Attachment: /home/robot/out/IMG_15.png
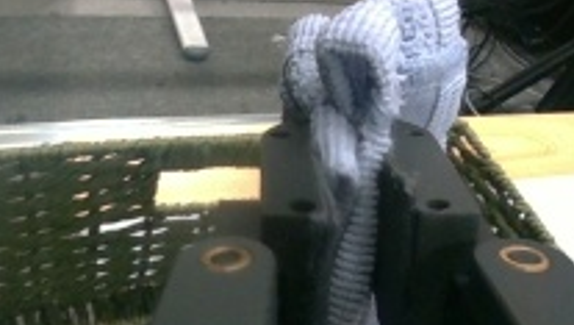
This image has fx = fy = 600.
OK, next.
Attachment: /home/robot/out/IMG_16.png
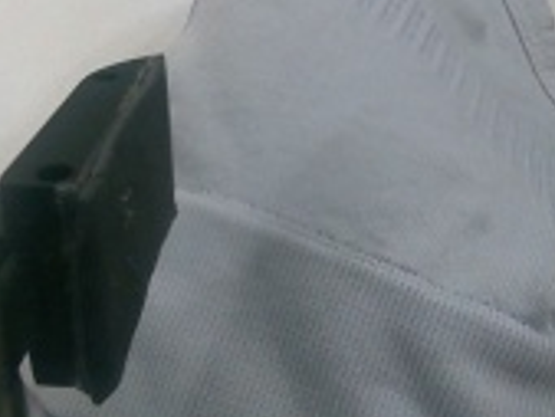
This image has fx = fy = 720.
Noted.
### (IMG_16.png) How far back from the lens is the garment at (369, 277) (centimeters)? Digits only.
14.7

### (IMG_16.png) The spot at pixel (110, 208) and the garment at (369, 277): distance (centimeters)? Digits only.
7.4

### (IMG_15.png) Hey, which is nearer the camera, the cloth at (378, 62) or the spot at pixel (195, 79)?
cloth at (378, 62)

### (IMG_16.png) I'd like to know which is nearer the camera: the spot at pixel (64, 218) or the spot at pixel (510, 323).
spot at pixel (64, 218)

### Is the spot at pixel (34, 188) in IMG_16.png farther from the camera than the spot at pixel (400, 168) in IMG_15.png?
No.

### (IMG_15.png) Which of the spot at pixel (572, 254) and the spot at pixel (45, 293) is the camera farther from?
spot at pixel (572, 254)

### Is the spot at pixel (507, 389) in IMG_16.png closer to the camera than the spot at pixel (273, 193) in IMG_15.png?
No.

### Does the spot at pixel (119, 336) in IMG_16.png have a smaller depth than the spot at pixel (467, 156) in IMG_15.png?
Yes.

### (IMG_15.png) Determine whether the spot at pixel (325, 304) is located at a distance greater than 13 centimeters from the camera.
No.

